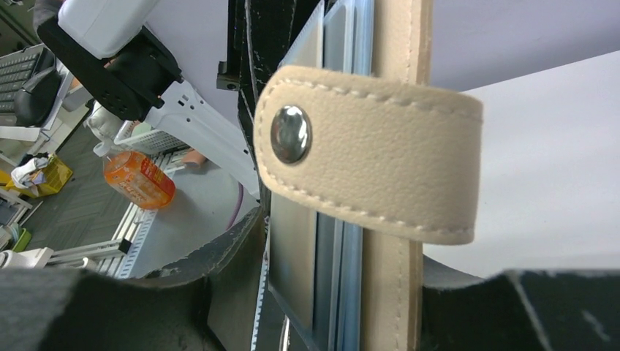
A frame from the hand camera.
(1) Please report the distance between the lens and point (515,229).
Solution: about 17.5 inches
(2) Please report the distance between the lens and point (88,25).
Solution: about 12.2 inches
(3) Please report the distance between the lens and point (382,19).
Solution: about 2.8 inches
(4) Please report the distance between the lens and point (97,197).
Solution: about 101.4 inches
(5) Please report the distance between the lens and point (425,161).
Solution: about 2.5 inches
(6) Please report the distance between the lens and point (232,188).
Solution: about 29.2 inches
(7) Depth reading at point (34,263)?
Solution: about 30.6 inches
